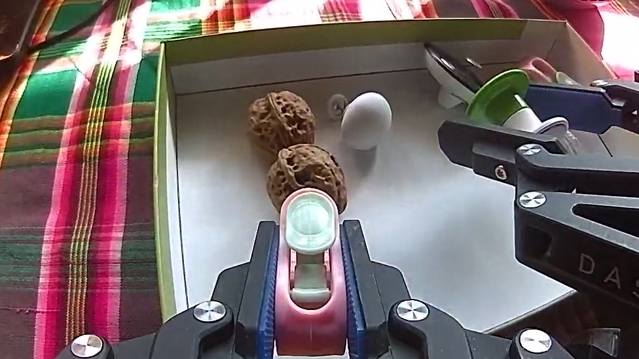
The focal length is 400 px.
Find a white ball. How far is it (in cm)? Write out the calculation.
Location: (366, 118)
Edges: (366, 93), (366, 149)
Span in pixels = 149 - 93 = 56 px
Actual span: about 2.5 cm
Depth = focal length * actual span / span in pixels = 400 * 2.5 / 56 = 17.9 cm
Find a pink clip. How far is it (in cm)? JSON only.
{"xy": [305, 327], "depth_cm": 9.0}
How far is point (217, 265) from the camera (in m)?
0.143
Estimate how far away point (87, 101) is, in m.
0.193
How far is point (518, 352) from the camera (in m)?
0.062
